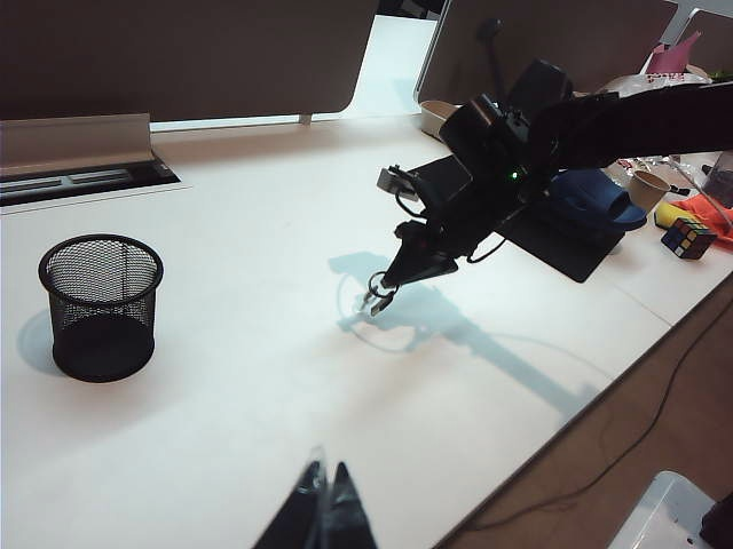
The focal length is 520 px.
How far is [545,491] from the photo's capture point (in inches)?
46.48

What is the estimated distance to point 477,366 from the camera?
0.607m

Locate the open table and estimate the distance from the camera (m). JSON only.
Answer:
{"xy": [230, 413], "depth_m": 0.467}

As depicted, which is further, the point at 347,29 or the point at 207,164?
the point at 347,29

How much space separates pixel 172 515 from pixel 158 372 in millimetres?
138

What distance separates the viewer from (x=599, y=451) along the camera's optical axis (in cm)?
134.6

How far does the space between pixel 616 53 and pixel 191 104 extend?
4.413 ft

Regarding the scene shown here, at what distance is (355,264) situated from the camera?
69.6cm

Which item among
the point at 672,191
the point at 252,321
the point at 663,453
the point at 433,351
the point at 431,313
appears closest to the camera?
the point at 252,321

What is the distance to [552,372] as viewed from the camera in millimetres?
637

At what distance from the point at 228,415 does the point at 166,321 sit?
5.08 inches

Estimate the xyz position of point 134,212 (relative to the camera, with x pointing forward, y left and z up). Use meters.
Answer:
(0.650, 0.301, 0.080)

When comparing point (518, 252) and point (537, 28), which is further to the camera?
point (537, 28)

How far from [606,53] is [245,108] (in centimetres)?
119.0

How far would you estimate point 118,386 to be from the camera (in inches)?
18.01

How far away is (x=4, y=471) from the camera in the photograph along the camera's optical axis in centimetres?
37.5

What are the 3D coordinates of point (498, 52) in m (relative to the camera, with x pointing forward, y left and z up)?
(1.241, -0.291, 0.533)

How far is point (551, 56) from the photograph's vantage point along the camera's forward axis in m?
1.387
